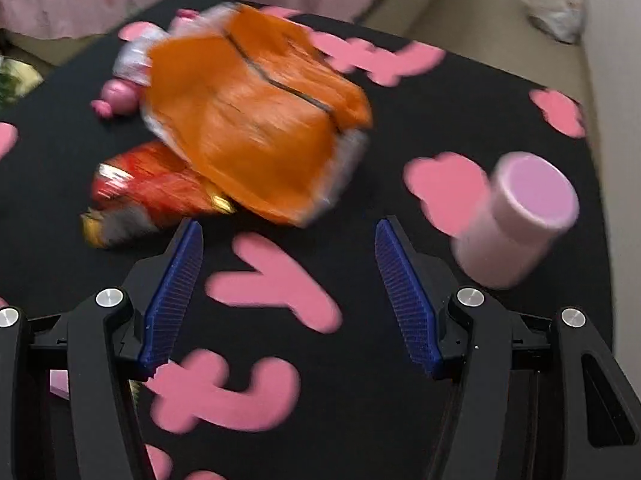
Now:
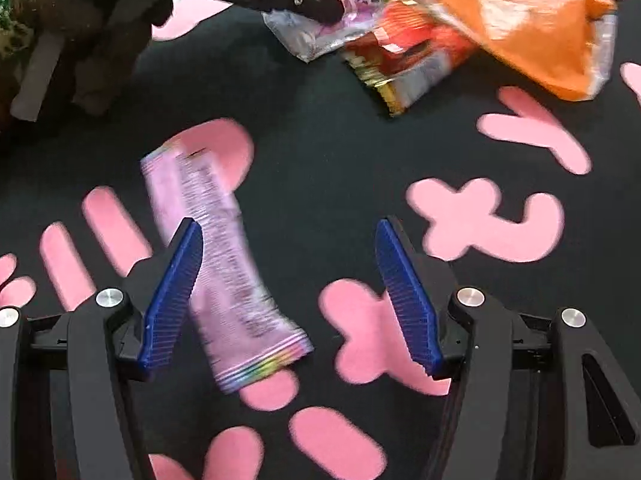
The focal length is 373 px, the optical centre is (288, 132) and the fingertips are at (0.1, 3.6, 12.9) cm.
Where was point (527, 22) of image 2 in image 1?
[251, 141]
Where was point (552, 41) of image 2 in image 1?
[275, 162]
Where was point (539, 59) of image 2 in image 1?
[254, 182]
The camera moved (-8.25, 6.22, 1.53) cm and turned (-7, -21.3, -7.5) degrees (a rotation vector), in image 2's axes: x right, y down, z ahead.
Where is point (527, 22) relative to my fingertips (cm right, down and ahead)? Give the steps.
Match in image 1: (251, 141)
Lens distortion: too large to triangulate
Estimated depth: about 17.5 cm
Right of the camera: about 13.7 cm
Down from the camera: about -6.3 cm
From the fingertips = (right, down, depth) - fingertips = (13.7, -6.3, 17.5) - (0.1, 3.6, 12.9) = (13.6, -9.9, 4.6) cm
Would closing now pinch that exact spot? no
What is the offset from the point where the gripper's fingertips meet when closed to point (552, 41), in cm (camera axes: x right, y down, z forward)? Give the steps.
Match in image 1: (275, 162)
Lens distortion: too large to triangulate
Estimated depth: about 16.5 cm
Right of the camera: about 14.8 cm
Down from the camera: about -5.1 cm
From the fingertips = (right, down, depth) - fingertips = (14.8, -5.1, 16.5) - (0.1, 3.6, 12.9) = (14.7, -8.7, 3.6) cm
Would closing now pinch that exact spot? no
